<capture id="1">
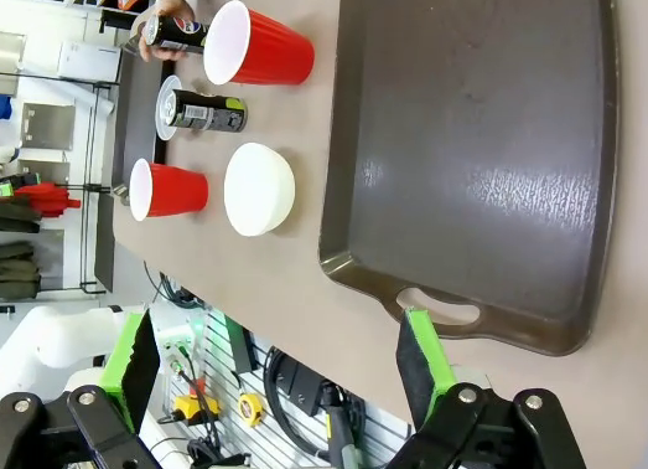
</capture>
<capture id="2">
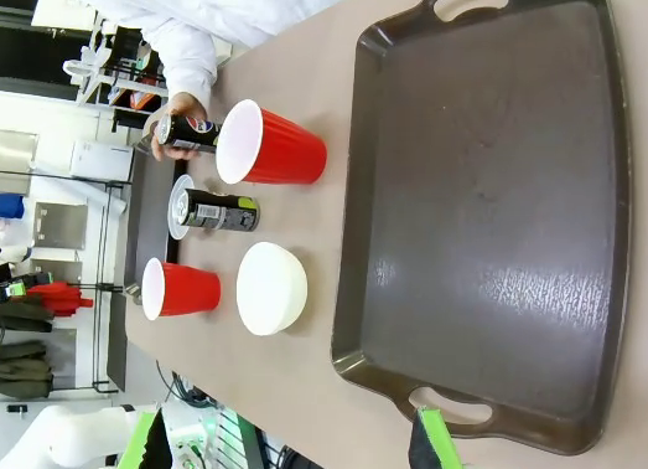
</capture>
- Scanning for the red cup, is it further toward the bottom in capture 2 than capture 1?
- Yes
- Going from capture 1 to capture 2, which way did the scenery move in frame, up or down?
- Down
